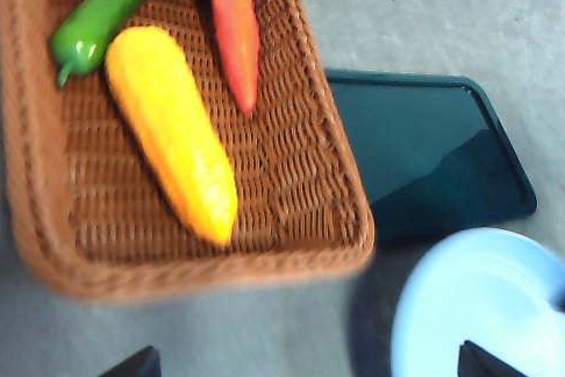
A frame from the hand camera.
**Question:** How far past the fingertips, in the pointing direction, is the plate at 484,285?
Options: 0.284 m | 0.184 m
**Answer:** 0.284 m

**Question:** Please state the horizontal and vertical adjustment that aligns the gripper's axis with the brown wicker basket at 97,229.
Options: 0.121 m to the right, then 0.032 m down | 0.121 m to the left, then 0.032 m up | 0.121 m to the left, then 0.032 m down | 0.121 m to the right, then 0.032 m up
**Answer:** 0.121 m to the left, then 0.032 m down

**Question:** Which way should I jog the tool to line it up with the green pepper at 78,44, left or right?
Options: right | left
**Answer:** left

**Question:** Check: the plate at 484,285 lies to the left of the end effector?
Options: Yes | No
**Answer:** No

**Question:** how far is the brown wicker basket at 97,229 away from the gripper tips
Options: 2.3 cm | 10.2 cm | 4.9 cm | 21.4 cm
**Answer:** 21.4 cm

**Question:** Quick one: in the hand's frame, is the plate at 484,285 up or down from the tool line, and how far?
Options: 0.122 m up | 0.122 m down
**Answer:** 0.122 m down

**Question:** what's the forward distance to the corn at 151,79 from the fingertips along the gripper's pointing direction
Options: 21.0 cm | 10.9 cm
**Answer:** 21.0 cm

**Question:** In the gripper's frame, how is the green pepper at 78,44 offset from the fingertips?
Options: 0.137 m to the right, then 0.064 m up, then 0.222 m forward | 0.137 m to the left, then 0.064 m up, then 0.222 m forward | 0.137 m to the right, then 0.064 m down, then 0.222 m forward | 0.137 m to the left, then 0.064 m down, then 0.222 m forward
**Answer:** 0.137 m to the left, then 0.064 m up, then 0.222 m forward

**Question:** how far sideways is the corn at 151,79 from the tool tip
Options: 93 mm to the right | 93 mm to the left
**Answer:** 93 mm to the left

